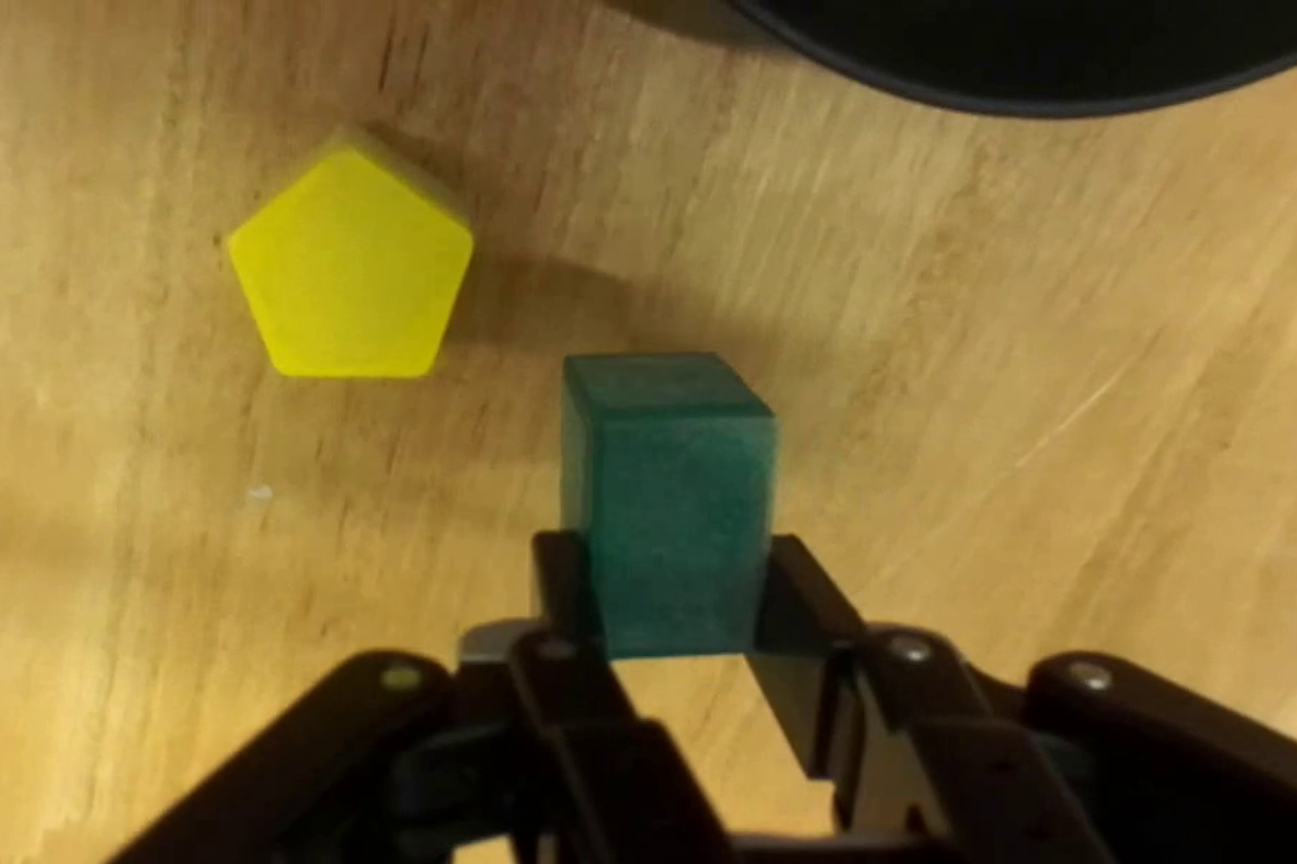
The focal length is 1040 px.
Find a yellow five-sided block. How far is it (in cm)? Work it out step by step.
Pixel: (349, 261)
Endpoints: (281, 191), (434, 361)
Span in pixels = √((434 - 281)² + (361 - 191)²) = 229 px
True span ≈ 3.6 cm
Distance from the camera = focal length · true span / span in pixels = 1040 · 3.6 / 229 = 16.3 cm
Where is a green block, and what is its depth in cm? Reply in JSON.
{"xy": [681, 513], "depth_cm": 15.9}
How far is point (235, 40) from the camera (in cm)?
19.1
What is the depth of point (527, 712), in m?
0.114
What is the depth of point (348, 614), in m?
0.246
